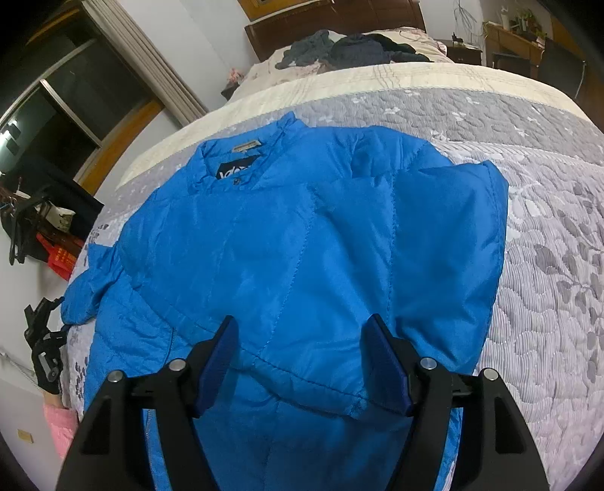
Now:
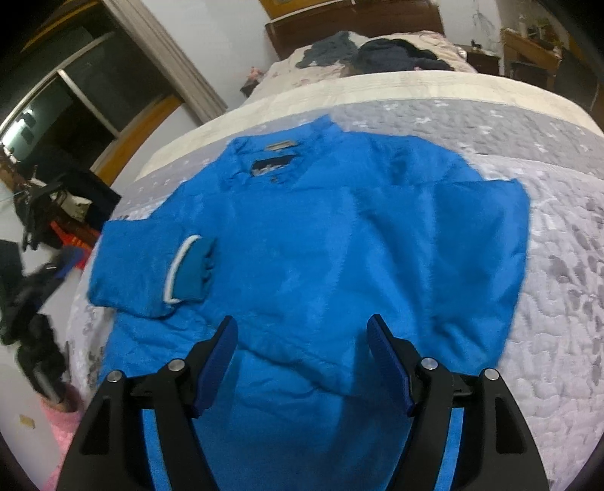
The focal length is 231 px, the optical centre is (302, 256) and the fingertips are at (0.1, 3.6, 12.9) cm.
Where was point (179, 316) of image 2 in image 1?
[149, 324]
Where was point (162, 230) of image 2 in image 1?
[133, 238]
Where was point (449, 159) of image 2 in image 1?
[415, 147]
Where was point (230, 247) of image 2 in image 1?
[192, 252]
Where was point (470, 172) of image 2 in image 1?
[439, 159]
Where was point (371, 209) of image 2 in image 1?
[328, 205]
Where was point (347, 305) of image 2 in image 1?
[305, 308]
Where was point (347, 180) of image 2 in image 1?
[307, 176]
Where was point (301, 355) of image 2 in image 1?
[253, 361]
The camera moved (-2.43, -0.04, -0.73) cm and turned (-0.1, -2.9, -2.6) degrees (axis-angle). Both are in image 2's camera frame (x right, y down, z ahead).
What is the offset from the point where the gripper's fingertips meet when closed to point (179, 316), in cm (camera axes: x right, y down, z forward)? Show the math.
Match in image 1: (149, 324)
Lens distortion: too large to triangulate
Estimated depth ≈ 21.5 cm
Right of the camera ≈ -13.0 cm
Down from the camera ≈ 6.3 cm
Offset = (right, down, depth) - fingertips = (-13.0, 6.3, 21.5) - (0.1, 3.6, 12.9) = (-13.1, 2.7, 8.6) cm
Between the fingers? no
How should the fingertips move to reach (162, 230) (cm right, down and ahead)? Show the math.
Match in image 1: (133, 238)
Lens distortion: too large to triangulate
Estimated depth ≈ 26.0 cm
Right of the camera ≈ -18.1 cm
Down from the camera ≈ -3.4 cm
Offset = (right, down, depth) - fingertips = (-18.1, -3.4, 26.0) - (0.1, 3.6, 12.9) = (-18.2, -7.0, 13.1) cm
Between the fingers? no
